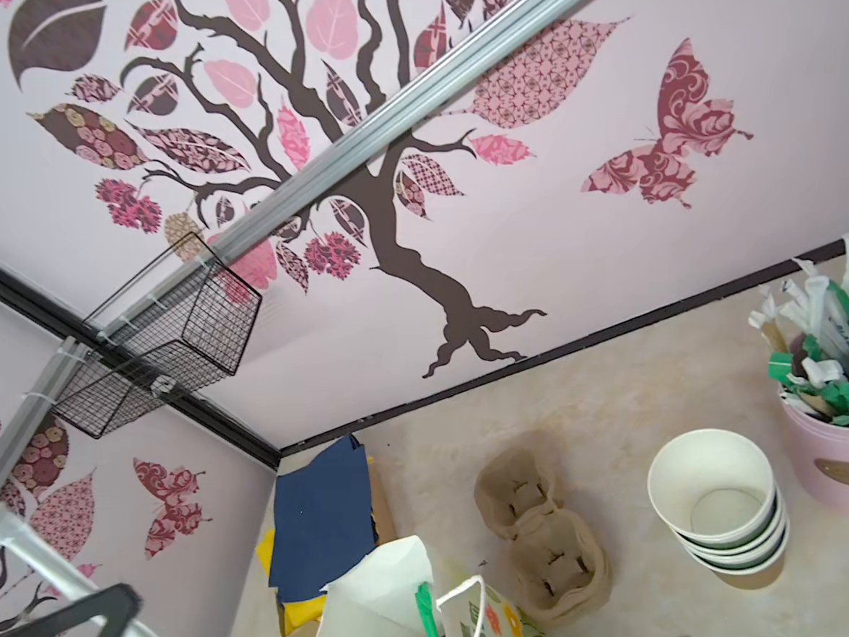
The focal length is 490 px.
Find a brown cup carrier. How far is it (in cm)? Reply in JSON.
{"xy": [557, 560], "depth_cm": 56.8}
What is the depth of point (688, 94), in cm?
53.5
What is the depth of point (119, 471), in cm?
88.1
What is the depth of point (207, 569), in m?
0.963
